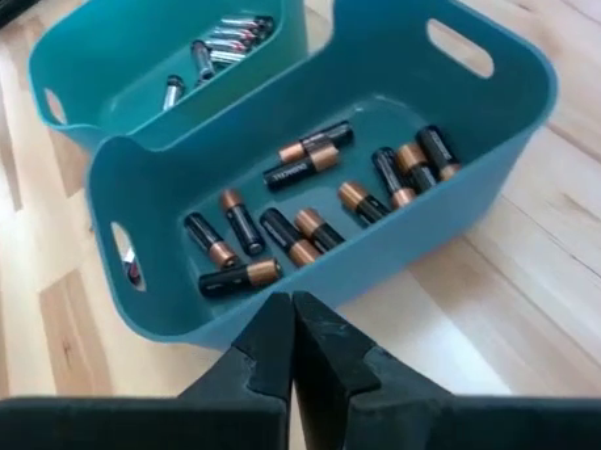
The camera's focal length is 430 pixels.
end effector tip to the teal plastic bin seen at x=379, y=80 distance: 21.8 centimetres
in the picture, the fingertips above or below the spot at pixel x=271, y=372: above
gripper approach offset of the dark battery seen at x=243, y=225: 15.4 centimetres
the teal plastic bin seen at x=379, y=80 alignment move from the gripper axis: right 7.6 centimetres, then up 5.5 centimetres
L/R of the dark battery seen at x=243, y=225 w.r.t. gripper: left
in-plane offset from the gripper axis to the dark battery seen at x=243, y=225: left 1.2 centimetres, then down 2.9 centimetres
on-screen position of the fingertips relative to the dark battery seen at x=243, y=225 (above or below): below
